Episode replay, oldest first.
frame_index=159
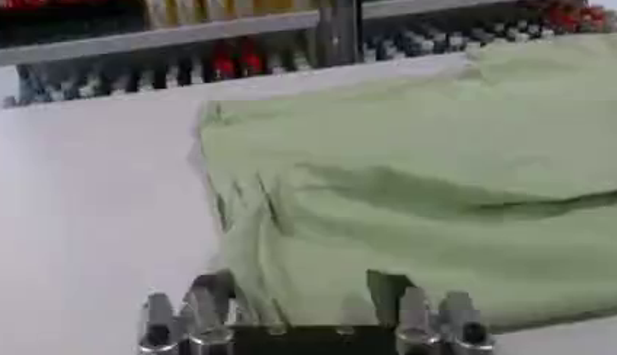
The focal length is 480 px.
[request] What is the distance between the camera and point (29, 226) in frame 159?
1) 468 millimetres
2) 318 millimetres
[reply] 2
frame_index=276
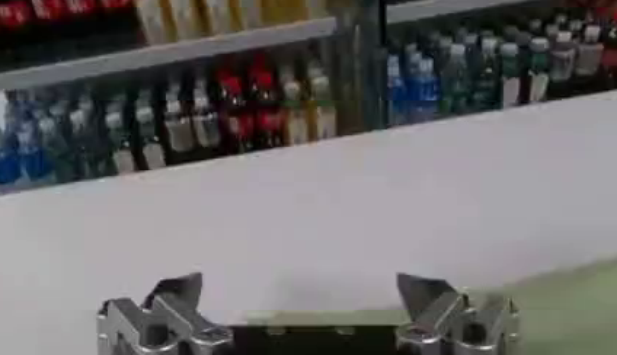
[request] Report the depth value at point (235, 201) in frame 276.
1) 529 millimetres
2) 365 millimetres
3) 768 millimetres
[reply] 2
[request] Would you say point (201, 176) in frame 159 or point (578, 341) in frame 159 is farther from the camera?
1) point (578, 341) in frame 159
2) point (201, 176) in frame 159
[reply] 2
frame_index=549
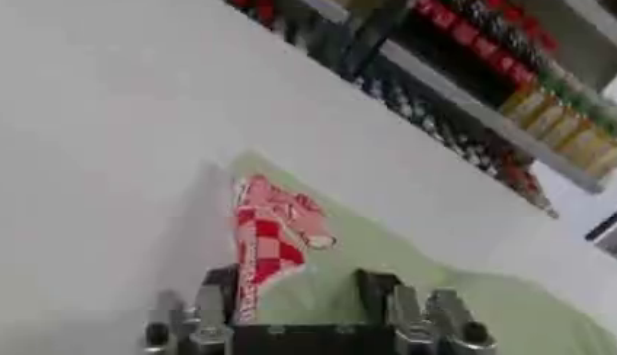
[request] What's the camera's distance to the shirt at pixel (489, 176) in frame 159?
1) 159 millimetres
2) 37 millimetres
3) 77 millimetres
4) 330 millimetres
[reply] 4
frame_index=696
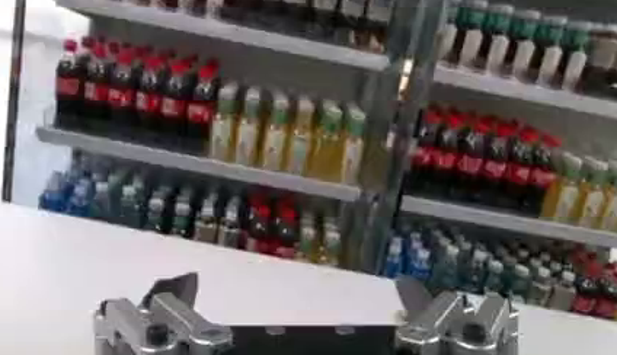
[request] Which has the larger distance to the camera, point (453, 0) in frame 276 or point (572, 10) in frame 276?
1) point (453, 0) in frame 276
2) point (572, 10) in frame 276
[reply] 2
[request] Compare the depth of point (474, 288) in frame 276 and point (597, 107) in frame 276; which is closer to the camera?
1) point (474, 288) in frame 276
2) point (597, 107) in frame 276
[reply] 1
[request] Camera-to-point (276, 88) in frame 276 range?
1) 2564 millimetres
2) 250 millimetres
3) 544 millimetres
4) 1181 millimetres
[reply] 4
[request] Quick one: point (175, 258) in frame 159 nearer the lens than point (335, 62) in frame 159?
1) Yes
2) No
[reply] 1
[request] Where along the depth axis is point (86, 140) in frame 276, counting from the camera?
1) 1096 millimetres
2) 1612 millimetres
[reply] 1
